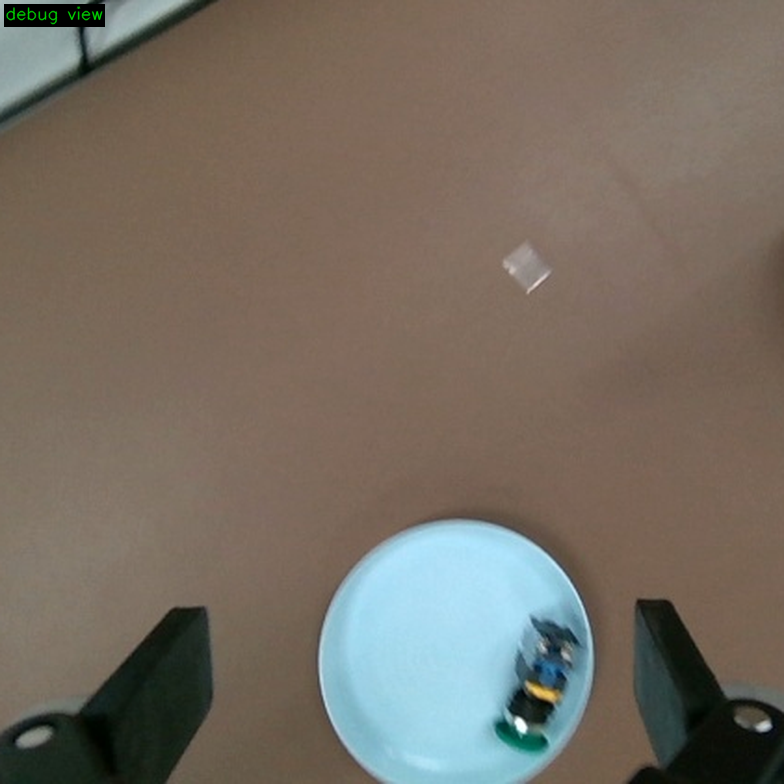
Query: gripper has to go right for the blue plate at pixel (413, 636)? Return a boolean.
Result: false
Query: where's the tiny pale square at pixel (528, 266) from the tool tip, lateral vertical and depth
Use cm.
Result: 5 to the right / 9 up / 36 forward
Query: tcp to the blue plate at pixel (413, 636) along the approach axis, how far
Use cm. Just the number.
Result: 32
